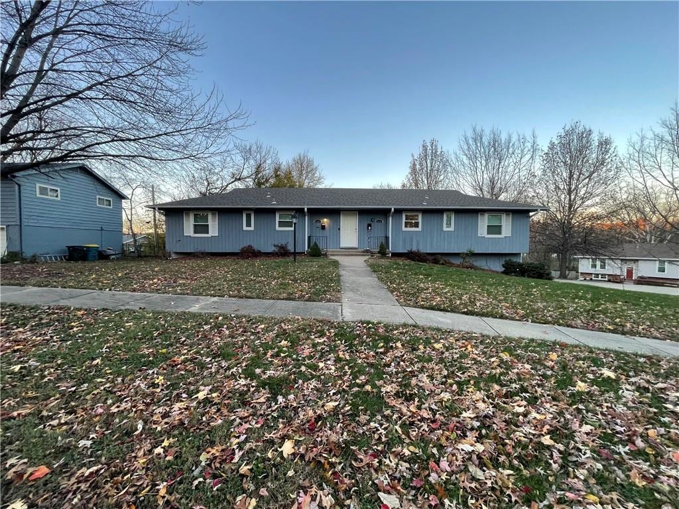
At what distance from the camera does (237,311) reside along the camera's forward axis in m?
5.36

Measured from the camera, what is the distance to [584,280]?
2844cm

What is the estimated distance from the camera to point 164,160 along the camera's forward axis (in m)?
8.07

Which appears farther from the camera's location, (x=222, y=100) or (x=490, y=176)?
(x=490, y=176)

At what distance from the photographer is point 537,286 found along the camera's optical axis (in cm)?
925

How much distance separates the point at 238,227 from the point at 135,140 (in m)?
7.81

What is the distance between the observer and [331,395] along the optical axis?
2.77m

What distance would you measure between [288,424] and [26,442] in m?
1.95

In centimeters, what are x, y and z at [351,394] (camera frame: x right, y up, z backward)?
(12, -142, -280)

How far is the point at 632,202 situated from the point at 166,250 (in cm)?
3454

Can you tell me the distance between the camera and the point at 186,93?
738 cm

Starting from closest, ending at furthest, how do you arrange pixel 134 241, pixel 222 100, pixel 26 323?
pixel 26 323
pixel 222 100
pixel 134 241

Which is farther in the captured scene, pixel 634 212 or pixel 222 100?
pixel 634 212

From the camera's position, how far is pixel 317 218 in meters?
15.8

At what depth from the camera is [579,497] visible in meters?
1.75

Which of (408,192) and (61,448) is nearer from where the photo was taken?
(61,448)

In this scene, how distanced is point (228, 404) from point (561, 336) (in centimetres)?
522

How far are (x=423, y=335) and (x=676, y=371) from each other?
296 centimetres

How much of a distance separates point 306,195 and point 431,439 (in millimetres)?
15843

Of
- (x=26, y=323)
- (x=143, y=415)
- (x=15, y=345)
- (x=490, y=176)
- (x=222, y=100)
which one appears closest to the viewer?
(x=143, y=415)

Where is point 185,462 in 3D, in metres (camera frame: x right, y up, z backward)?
(-1.09, -1.48, -1.96)

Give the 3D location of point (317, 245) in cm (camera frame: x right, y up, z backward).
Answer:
(-114, 47, -1456)

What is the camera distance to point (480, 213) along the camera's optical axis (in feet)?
50.2
